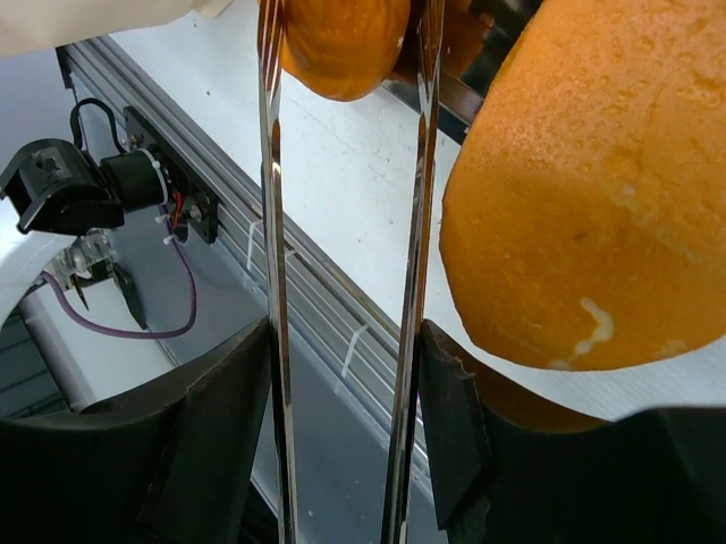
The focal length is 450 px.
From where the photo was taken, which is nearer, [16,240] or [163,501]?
[163,501]

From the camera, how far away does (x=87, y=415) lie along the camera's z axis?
0.226 feet

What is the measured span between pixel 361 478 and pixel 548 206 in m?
0.408

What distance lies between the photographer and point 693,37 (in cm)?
10.0

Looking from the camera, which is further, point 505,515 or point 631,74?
point 631,74

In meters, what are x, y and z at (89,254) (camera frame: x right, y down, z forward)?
(-0.581, -0.052, 0.933)

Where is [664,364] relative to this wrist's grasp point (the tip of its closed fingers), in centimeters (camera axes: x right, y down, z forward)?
(13.6, 2.0, 4.0)

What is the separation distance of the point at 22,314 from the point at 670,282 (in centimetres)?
308.7

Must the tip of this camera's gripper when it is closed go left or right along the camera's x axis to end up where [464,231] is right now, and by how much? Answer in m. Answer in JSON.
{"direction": "right", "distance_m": 0.038}

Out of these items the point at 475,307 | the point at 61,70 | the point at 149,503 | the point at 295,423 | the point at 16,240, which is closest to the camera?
the point at 149,503

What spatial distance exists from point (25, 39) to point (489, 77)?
0.217 meters

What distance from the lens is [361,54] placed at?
179mm

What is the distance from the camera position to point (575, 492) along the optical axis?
0.154 ft

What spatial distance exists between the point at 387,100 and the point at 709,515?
0.242 meters

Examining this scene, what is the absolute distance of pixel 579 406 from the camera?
0.229 m

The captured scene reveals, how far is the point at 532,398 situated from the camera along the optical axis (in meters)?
0.084

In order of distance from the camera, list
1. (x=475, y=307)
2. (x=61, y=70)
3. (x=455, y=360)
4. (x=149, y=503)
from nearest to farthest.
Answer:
(x=149, y=503) → (x=455, y=360) → (x=475, y=307) → (x=61, y=70)

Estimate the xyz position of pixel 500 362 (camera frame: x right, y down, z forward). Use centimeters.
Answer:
(8.0, 4.8, 25.7)

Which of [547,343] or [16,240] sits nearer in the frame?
[547,343]

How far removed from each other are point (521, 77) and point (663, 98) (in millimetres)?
35

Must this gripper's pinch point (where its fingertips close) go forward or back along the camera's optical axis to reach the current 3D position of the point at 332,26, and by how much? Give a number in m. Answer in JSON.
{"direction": "forward", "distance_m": 0.020}

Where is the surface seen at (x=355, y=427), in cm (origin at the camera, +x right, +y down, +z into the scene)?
(-0.7, 14.2, 42.3)

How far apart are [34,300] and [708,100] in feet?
10.314

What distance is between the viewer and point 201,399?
0.084 metres

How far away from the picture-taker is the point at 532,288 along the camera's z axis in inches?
5.31

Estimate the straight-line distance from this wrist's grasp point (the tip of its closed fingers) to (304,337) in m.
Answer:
0.288

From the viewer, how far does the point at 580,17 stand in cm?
11.1
